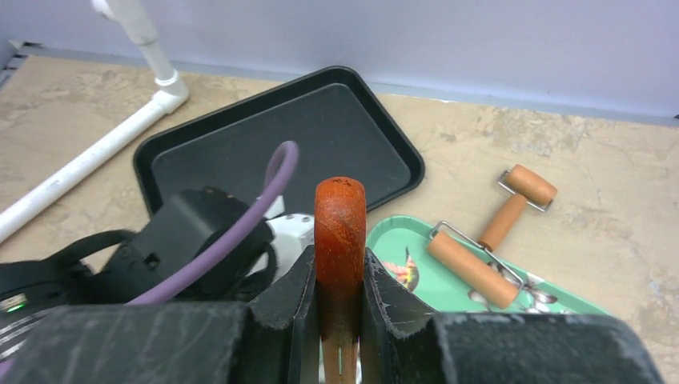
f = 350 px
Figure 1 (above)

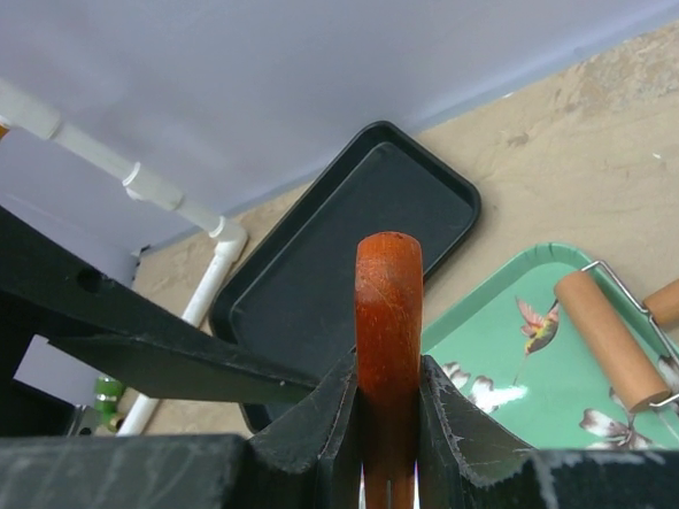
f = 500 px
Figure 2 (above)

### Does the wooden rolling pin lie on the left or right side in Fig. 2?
right

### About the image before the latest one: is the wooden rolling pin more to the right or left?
right

